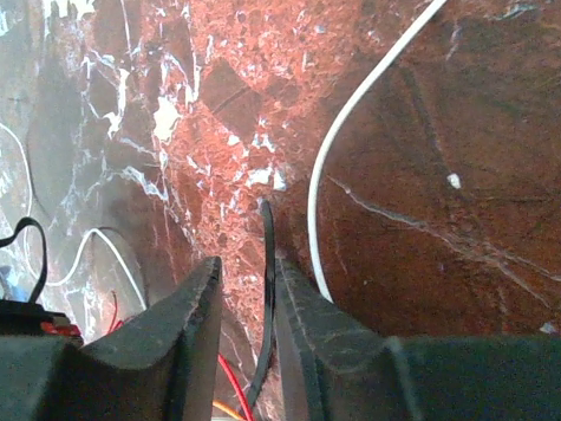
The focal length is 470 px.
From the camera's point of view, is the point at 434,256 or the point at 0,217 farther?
the point at 0,217

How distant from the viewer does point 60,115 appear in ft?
0.926

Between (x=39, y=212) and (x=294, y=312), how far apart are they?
0.339 m

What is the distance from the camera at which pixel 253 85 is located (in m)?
0.146

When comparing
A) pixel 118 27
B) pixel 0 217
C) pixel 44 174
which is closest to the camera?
pixel 118 27

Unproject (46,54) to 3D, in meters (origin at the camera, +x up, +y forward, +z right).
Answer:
(0.097, 0.278, -0.145)

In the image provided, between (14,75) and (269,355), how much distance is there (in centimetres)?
30.5

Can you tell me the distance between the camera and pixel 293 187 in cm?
14.2

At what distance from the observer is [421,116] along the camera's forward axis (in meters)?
0.107

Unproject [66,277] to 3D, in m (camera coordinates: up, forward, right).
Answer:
(-0.051, 0.343, -0.163)

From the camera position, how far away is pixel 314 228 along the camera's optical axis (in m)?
0.139

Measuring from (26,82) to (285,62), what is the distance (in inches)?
10.49

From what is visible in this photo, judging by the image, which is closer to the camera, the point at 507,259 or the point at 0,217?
the point at 507,259

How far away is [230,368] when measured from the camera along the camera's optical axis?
7.53 inches

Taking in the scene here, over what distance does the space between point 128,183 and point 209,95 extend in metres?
0.087

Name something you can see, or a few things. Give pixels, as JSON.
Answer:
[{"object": "loose white wire", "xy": [336, 125]}]

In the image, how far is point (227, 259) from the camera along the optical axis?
177 mm

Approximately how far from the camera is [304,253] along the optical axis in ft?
0.476
